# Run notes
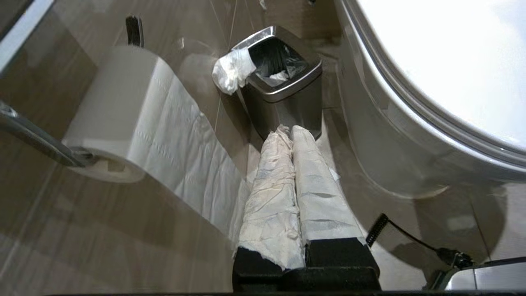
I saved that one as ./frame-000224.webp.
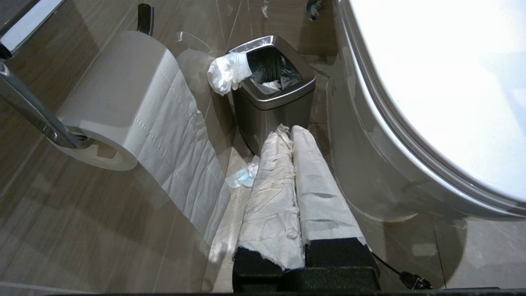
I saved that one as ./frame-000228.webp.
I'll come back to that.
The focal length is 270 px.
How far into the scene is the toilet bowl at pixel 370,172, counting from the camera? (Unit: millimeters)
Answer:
584 mm.
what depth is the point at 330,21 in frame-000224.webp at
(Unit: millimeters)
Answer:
1010 mm.
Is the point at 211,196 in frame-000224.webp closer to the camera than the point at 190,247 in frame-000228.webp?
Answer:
Yes.
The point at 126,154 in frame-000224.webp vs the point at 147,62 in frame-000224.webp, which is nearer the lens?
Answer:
The point at 126,154 in frame-000224.webp.
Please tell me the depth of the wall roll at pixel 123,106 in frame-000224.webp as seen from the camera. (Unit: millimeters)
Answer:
191 mm.
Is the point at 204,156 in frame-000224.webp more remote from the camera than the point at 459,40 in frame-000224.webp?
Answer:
No.
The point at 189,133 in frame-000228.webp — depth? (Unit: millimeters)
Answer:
271 mm.
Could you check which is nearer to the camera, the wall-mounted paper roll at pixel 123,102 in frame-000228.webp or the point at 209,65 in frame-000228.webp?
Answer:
The wall-mounted paper roll at pixel 123,102 in frame-000228.webp.
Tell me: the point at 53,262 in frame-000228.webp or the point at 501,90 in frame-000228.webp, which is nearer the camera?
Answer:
The point at 53,262 in frame-000228.webp.
